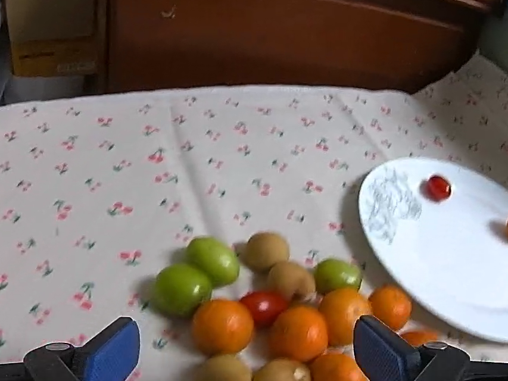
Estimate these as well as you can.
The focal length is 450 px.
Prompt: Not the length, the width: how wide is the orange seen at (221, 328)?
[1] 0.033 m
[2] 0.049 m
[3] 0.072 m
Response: 1

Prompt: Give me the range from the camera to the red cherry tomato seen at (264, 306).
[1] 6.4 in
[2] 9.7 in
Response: 2

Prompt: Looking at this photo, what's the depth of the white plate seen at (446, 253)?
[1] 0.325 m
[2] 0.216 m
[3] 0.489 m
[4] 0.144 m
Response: 1

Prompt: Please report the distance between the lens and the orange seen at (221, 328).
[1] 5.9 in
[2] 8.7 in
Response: 2

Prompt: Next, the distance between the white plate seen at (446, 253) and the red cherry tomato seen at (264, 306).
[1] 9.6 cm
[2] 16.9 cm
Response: 2

